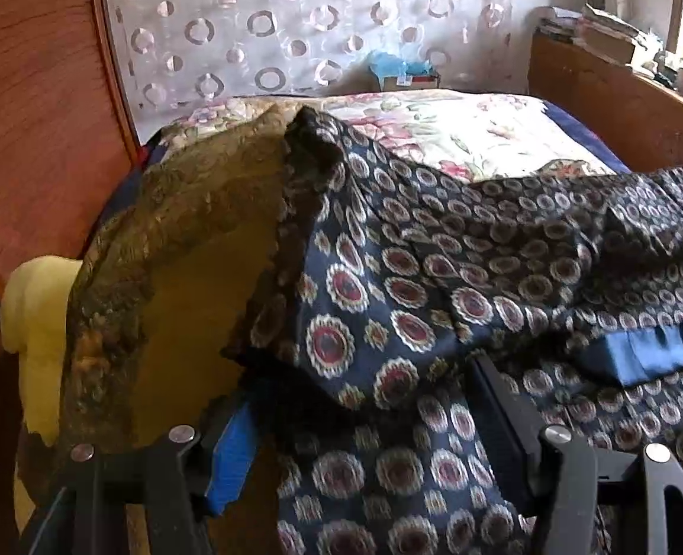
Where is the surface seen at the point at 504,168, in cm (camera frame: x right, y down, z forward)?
(40.6, -27.4, 82.5)

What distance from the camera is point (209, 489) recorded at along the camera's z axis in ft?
0.205

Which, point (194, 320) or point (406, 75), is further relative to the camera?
point (406, 75)

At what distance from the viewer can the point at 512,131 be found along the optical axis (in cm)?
99.0

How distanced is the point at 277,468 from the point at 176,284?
10.1cm

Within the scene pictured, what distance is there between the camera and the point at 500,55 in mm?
1657

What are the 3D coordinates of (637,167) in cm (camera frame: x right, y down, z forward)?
(131.5, -49.4, 118.5)

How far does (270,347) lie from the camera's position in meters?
0.100

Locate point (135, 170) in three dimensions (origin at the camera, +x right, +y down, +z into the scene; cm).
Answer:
(-57.5, -29.2, 86.9)

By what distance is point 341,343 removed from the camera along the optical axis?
0.102m

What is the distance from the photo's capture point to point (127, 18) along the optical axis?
1240 millimetres

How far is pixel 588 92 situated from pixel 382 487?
6.606ft

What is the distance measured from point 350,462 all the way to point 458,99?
1339mm

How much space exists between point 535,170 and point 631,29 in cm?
115.8

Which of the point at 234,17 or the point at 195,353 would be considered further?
the point at 234,17

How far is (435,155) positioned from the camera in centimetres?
87.0

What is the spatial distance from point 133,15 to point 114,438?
2003 mm

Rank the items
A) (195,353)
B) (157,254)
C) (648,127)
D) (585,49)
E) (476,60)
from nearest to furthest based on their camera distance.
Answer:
(195,353) → (157,254) → (648,127) → (585,49) → (476,60)

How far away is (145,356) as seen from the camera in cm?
14.1

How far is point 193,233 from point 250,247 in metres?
0.038

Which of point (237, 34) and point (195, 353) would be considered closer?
point (195, 353)

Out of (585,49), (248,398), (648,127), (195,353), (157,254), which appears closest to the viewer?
(248,398)

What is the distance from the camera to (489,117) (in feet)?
3.455
